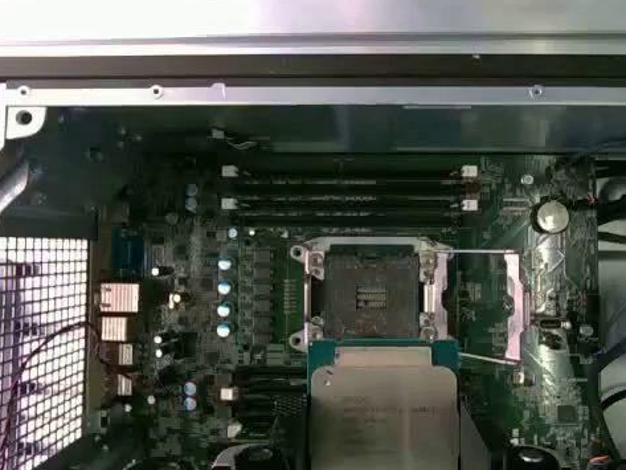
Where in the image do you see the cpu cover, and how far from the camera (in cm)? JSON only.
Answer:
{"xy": [515, 301], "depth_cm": 27.4}

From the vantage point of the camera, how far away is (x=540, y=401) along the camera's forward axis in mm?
321

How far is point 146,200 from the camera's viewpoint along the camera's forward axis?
34.7 cm

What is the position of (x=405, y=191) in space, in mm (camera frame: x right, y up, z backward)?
(59, 28, -329)

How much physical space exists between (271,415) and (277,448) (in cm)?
22.8

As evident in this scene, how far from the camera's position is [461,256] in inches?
12.87

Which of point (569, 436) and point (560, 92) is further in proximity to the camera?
point (569, 436)

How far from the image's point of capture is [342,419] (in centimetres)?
15.6

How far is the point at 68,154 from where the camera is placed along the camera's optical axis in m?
0.241

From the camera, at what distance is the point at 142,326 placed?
0.338 meters

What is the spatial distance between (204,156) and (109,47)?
0.369 ft

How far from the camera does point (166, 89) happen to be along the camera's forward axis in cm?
19.3

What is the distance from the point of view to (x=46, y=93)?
0.198 meters

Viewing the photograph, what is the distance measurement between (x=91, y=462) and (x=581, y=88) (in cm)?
30.7

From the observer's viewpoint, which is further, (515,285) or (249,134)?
(249,134)

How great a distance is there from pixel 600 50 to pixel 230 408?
340 millimetres

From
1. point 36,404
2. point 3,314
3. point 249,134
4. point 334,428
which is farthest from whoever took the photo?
point 249,134

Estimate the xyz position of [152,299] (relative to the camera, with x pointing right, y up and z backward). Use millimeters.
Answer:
(-101, -41, -343)
